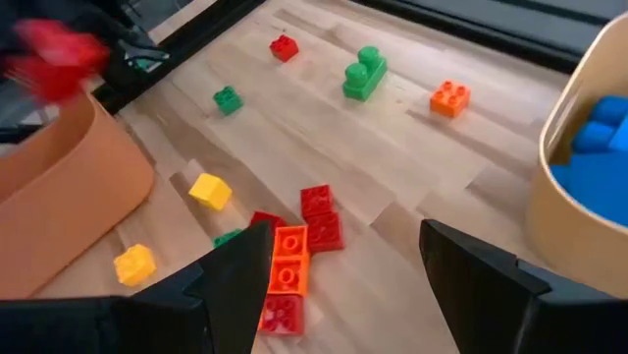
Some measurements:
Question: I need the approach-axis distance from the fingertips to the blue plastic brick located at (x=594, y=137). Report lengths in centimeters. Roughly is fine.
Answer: 15

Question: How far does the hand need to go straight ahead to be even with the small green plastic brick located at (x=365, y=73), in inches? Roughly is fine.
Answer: 12

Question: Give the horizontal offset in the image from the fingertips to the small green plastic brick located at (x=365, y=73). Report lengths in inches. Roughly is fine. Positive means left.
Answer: -2

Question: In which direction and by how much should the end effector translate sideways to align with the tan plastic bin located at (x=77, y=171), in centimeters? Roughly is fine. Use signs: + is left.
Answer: 26

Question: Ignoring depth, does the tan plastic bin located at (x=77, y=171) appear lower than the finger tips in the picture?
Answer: no

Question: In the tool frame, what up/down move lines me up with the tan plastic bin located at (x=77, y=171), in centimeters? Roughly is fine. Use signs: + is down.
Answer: 5

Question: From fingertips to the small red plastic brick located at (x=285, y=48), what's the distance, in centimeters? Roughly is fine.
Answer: 44

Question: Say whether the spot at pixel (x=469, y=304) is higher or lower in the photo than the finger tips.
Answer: lower

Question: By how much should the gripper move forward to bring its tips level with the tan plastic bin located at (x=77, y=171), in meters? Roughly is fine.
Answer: 0.21

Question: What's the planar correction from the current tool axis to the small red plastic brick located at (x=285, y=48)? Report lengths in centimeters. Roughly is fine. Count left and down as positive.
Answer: (7, -7)

